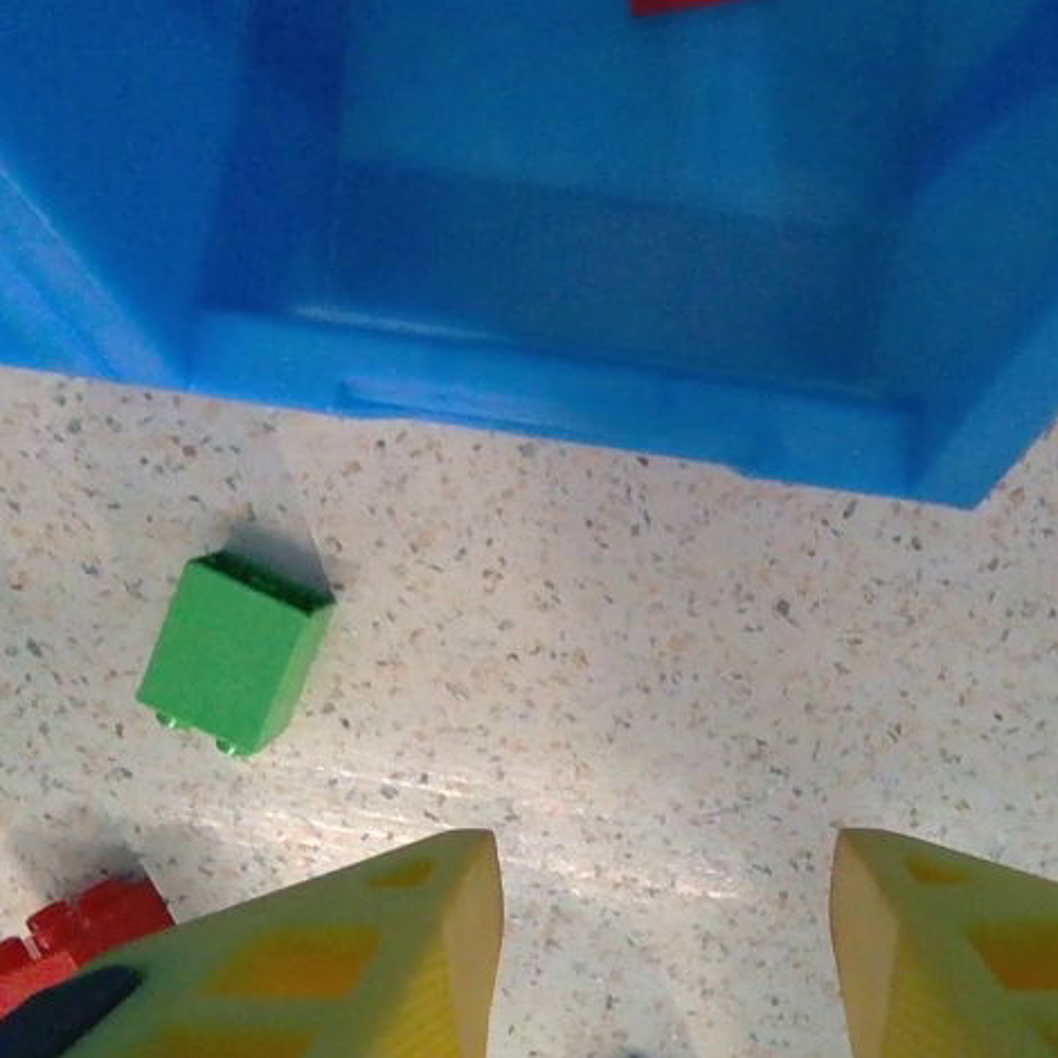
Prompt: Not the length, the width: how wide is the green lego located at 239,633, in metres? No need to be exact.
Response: 0.03 m

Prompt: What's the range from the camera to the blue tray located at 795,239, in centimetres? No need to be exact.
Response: 20 cm

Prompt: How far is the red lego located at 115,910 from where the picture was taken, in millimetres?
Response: 219 mm

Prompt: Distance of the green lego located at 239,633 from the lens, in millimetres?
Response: 204 mm

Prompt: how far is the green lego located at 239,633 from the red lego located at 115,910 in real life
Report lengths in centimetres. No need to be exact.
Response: 8 cm

